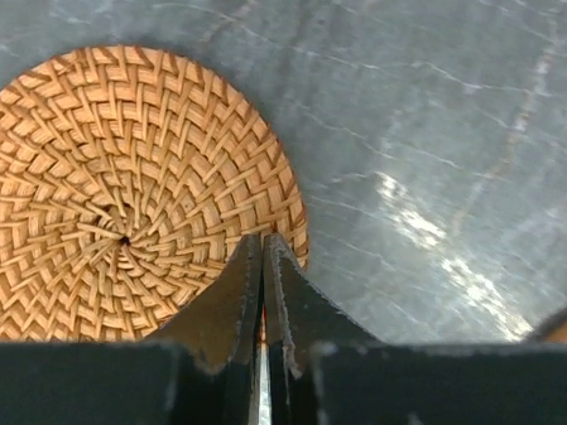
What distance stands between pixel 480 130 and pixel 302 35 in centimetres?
5.6

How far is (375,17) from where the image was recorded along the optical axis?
0.147 m

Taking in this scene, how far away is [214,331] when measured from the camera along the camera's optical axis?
0.272 feet

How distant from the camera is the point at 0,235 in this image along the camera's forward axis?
148 mm

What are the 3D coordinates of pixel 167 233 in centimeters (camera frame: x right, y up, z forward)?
(-3.2, -0.6, 15.1)

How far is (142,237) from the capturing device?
0.494ft

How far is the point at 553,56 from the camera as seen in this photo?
5.78 inches

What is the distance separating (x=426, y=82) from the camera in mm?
150

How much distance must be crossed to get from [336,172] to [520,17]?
0.065 meters

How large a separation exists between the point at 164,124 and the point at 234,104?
0.065 ft

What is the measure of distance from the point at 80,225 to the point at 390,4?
105 mm

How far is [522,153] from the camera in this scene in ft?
0.498

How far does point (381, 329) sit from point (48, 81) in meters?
0.120

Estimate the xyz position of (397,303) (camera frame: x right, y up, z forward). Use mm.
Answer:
(33, -26, 161)

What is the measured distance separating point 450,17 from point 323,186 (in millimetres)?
58

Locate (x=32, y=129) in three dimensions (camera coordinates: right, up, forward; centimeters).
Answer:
(-7.0, 2.3, 14.9)

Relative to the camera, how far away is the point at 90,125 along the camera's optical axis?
148mm

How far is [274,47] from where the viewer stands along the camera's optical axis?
0.151 meters
